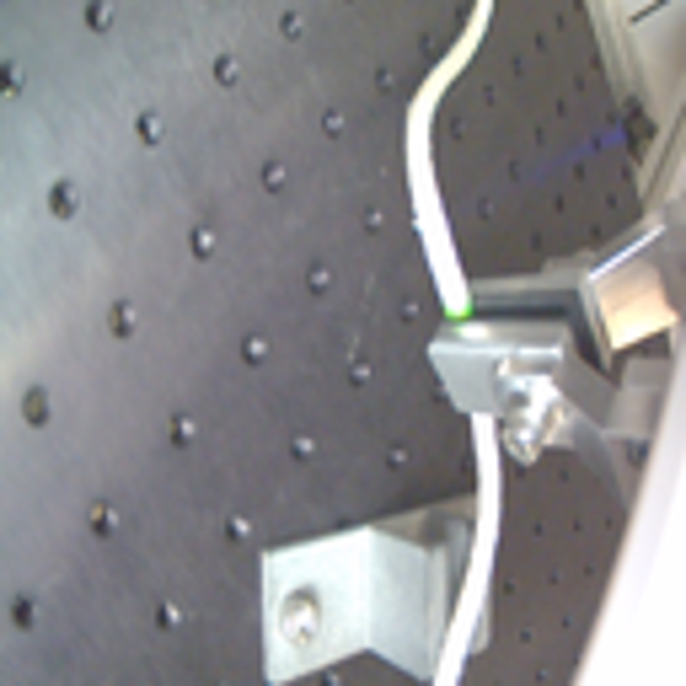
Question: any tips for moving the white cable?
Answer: free it from the clamp first, don't yank or kink it

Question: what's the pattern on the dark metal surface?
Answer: evenly spaced rows of small holes

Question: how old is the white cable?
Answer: Can't tell the cable's age from a photo.

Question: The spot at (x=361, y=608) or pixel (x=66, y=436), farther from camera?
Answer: the spot at (x=361, y=608)

